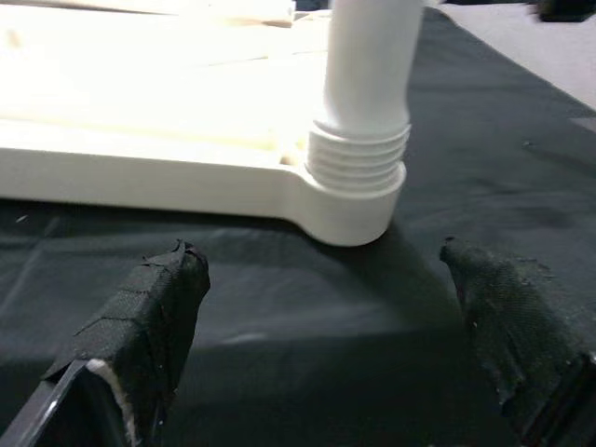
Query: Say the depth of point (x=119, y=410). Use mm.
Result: Roughly 61 mm.
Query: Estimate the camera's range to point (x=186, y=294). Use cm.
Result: Roughly 9 cm.
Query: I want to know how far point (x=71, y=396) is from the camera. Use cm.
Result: Roughly 5 cm.
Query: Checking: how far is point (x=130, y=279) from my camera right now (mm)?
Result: Roughly 75 mm.
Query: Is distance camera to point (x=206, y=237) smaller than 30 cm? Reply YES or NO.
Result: YES.
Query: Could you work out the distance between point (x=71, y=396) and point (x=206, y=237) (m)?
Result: Roughly 0.17 m.
